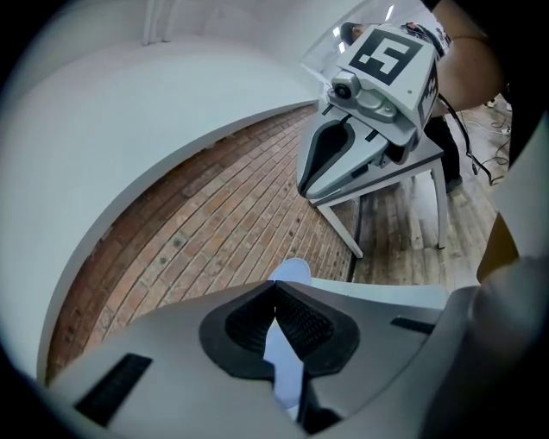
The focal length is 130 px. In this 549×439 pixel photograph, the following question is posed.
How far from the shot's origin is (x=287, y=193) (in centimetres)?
83.8

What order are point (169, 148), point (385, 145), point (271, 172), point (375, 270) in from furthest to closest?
point (375, 270), point (271, 172), point (169, 148), point (385, 145)

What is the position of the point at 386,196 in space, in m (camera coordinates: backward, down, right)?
(-1.330, -0.289, 1.389)

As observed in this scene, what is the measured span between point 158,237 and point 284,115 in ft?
4.680

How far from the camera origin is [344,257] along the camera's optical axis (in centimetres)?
106.0

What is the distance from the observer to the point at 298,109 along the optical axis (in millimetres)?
1319

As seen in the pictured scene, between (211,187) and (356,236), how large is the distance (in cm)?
143.3

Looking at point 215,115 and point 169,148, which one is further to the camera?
point 215,115

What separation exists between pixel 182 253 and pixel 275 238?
0.453m

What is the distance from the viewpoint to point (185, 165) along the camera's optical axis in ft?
1.708

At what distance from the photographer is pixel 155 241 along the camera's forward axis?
0.399 m

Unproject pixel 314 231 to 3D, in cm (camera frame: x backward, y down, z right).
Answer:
(-89.9, 8.5, 28.3)

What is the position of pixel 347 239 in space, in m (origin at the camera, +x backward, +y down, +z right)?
(-1.047, 0.173, 0.633)

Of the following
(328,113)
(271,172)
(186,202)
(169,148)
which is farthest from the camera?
(271,172)

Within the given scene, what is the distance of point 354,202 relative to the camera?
1.452 m

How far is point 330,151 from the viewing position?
0.146 meters

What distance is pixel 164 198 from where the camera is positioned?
44.7 centimetres

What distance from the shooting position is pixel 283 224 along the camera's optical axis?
0.759 meters

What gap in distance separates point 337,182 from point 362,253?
136.3cm

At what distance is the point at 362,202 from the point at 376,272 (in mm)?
1029

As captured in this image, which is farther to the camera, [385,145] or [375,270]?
[375,270]

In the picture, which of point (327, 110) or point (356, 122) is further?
point (327, 110)

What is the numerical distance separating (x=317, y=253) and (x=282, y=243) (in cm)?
30.2
